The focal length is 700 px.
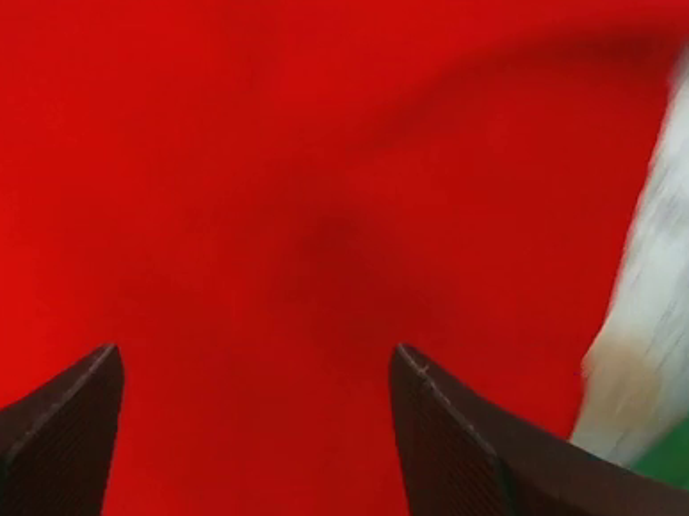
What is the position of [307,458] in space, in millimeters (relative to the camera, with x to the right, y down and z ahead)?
(-15, 78, 273)

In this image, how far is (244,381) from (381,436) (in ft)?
0.187

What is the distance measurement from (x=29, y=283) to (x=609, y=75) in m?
0.235

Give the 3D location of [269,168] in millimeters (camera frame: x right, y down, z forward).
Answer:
(-29, -34, 267)

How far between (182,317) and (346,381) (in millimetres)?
68

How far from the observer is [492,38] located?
26.3 centimetres

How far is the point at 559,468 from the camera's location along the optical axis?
8.5 centimetres

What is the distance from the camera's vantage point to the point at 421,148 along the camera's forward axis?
0.266 meters

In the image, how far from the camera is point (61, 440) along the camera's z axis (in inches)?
4.01

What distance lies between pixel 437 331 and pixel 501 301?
0.084ft

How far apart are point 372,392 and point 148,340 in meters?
0.090

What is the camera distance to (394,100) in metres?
0.265

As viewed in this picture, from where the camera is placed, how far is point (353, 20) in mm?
264

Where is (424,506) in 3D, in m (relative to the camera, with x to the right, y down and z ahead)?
(0.014, 0.043, 0.124)

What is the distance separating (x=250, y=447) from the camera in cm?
27.3

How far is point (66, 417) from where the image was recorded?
0.104 metres

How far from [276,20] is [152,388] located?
0.151 m

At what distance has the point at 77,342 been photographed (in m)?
0.270
